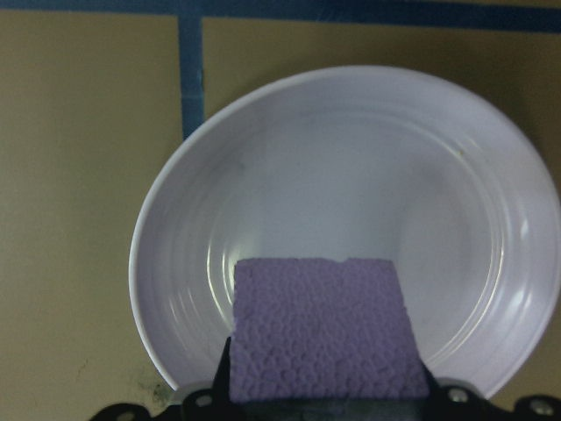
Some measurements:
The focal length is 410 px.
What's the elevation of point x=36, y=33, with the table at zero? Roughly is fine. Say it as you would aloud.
Zero centimetres
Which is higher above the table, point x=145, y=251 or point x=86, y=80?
Point x=145, y=251
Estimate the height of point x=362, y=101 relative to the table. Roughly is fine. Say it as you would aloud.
Two centimetres
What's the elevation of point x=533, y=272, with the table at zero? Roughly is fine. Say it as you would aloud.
Two centimetres
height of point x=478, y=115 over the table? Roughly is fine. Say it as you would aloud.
Two centimetres
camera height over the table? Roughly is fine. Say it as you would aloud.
Nineteen centimetres
